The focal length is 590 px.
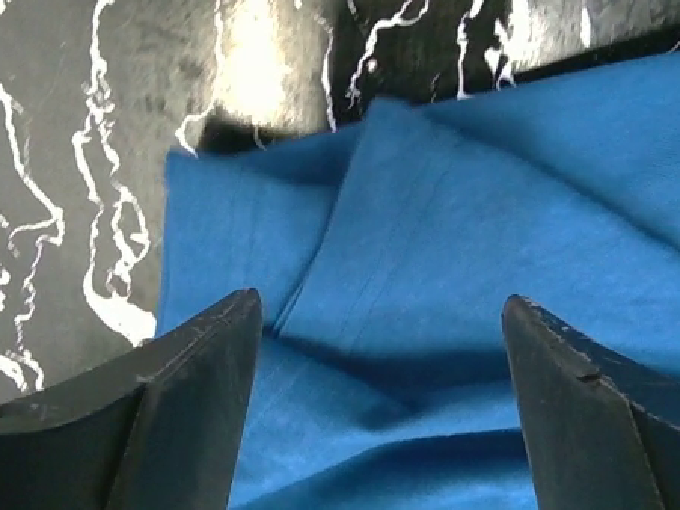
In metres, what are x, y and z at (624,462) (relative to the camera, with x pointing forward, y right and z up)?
(0.075, 0.037, -0.027)

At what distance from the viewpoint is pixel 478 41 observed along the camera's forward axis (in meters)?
0.163

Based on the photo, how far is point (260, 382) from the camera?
0.200 meters

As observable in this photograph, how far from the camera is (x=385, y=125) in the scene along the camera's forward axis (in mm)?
170

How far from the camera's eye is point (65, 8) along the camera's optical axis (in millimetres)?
171

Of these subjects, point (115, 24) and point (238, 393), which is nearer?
point (238, 393)

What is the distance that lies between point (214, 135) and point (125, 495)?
125 millimetres

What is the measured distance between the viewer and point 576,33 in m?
0.158

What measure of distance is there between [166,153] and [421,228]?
83 millimetres

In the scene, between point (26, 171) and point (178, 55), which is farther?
point (26, 171)

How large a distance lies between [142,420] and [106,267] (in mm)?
139

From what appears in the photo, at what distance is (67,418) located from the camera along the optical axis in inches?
2.79

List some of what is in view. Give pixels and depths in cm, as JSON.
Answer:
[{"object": "cloth", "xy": [539, 215], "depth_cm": 17.5}]

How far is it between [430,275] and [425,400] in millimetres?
47

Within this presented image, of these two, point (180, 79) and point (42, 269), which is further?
point (42, 269)

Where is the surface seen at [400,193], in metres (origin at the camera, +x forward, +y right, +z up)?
(0.176, 0.018, 0.018)

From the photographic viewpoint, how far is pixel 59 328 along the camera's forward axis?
0.225m

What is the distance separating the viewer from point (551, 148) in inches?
6.65
